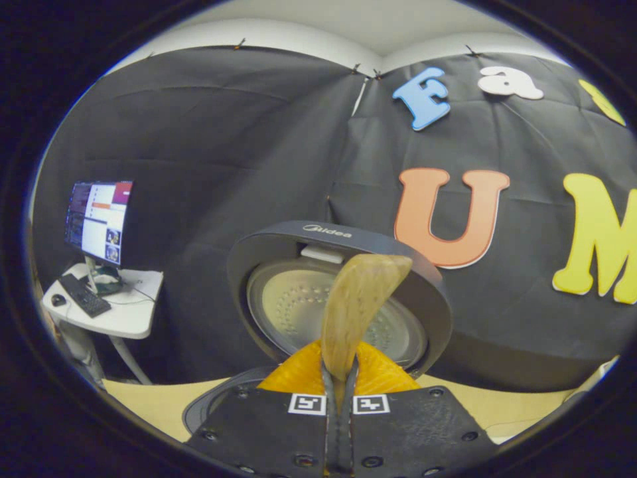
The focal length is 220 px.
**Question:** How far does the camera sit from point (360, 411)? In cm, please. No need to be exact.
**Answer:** That's 5 cm.

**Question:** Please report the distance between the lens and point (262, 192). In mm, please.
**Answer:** Roughly 889 mm from the viewpoint.

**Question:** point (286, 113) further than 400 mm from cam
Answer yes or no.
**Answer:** Yes.

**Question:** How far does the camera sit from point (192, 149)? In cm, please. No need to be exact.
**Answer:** It's about 83 cm away.

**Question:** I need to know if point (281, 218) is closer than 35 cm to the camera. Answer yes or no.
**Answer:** No.

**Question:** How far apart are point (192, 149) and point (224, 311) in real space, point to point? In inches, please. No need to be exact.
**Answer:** Straight line: 35 in.

